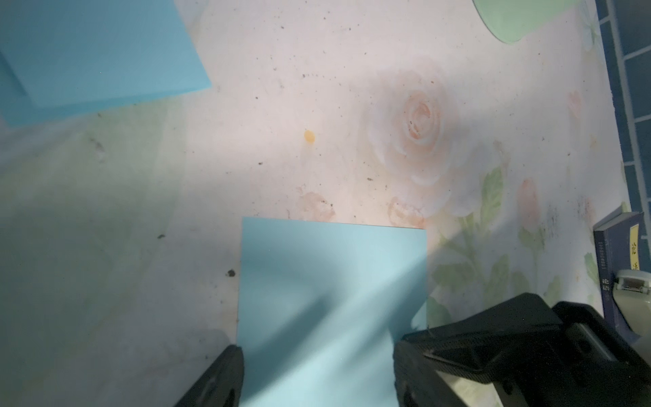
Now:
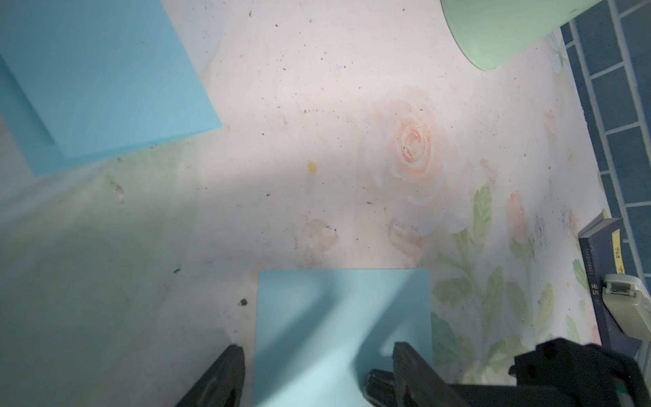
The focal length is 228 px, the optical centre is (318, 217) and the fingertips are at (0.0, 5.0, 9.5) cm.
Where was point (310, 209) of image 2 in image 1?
[305, 181]
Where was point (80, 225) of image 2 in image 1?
[59, 182]
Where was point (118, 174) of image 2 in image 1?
[98, 131]
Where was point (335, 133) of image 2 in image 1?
[336, 102]
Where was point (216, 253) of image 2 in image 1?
[202, 221]
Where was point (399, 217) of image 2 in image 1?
[401, 197]
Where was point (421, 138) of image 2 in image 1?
[430, 113]
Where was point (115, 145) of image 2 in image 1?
[92, 98]
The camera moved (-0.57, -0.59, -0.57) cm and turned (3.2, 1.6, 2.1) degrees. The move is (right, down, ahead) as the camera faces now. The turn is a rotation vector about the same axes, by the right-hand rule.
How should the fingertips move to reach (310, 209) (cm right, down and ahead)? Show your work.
Match in image 1: (305, 181)
Lens distortion: small, but non-square pixels can throw off triangulation
Depth ≈ 11.9 cm
Right of the camera = (x - centre x) × depth / focal length = (310 - 318) × 11.9 / 228 = -0.4 cm
Down from the camera = (y - centre y) × depth / focal length = (209 - 217) × 11.9 / 228 = -0.4 cm
From the fingertips = (right, down, depth) - fingertips = (-0.4, -0.4, 11.9) - (0.0, 5.0, 9.5) = (-0.4, -5.4, 2.4) cm
If I closed now, would that point be between the fingertips? no
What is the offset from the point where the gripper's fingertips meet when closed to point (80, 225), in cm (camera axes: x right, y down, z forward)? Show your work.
Match in image 1: (59, 182)
Lens distortion: small
With the camera's turn undone = (59, 182) rotated by (-3.2, -1.6, -2.1) degrees = (45, 204)
Disparity in x = 45 - 80 = -35 px
Pixels from centre = 45 - 318 = -273 px
Depth = (focal length × move right - pixels from centre × move ahead) / disparity = (228 × (-0.57) - (-273) × (-0.57)) / (-35) = (-129.96 - 155.61) / (-35) = -285.57 / (-35) = 8.2 cm
Right of the camera = (x - centre x) × depth / focal length = (80 - 318) × 8.2 / 228 = -8.6 cm
Down from the camera = (y - centre y) × depth / focal length = (225 - 217) × 8.2 / 228 = 0.3 cm
From the fingertips = (right, down, depth) - fingertips = (-8.6, 0.3, 8.2) - (0.0, 5.0, 9.5) = (-8.6, -4.7, -1.3) cm
If I closed now, would that point be between the fingertips? no
